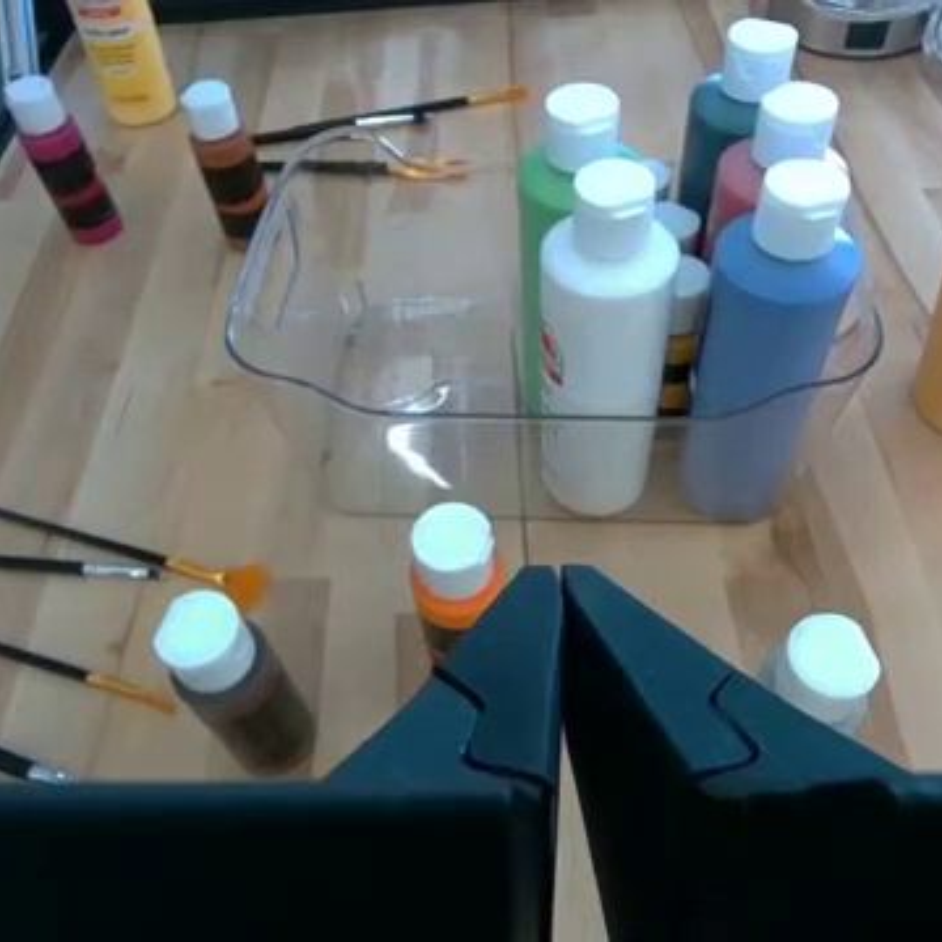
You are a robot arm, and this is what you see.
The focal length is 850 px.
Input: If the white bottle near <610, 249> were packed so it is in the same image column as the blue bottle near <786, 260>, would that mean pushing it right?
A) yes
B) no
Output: A
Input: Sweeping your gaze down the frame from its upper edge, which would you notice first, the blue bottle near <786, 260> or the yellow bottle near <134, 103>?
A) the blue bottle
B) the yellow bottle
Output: B
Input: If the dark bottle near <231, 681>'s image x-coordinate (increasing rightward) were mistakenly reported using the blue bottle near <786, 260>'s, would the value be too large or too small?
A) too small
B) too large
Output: B
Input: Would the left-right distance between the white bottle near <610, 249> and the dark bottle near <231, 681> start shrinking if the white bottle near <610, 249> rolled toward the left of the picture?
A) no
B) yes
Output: B
